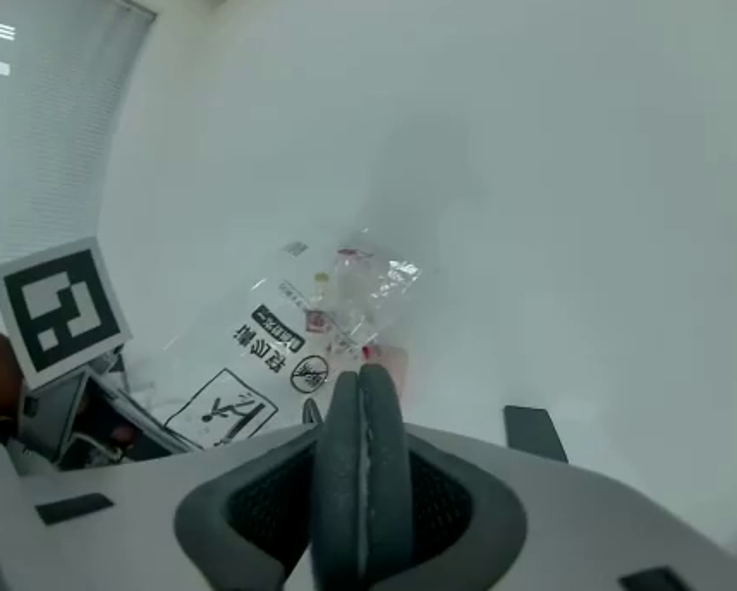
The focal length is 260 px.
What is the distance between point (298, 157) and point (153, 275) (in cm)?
71.3

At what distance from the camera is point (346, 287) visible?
53.4cm

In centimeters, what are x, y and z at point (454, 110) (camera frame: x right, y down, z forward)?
(17.0, -35.9, 43.2)

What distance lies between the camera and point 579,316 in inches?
14.56

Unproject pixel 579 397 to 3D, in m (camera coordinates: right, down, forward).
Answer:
(0.371, 0.179, 0.370)

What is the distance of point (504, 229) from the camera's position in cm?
41.6

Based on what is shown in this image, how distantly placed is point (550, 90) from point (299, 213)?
1.911 feet

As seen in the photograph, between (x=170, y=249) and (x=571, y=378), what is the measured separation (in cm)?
114.3

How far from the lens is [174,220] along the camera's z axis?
0.753 metres

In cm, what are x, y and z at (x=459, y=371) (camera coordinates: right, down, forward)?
(17.0, 14.2, 46.1)

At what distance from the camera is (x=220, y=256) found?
66.9 cm

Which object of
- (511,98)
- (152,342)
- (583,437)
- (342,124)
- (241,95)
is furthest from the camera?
(152,342)

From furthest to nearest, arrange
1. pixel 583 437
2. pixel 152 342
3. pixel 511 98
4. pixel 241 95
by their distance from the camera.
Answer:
pixel 152 342, pixel 241 95, pixel 511 98, pixel 583 437

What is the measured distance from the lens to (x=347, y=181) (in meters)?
0.530

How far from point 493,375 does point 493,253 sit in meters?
0.217

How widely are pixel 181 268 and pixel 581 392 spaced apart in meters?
1.084

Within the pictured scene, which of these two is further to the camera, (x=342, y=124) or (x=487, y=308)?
(x=342, y=124)

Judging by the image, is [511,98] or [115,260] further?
[115,260]

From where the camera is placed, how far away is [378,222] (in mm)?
508

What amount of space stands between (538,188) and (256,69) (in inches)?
35.18

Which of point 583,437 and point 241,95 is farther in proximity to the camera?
point 241,95

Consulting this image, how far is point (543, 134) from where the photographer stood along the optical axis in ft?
1.215

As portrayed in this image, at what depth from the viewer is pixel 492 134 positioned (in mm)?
409
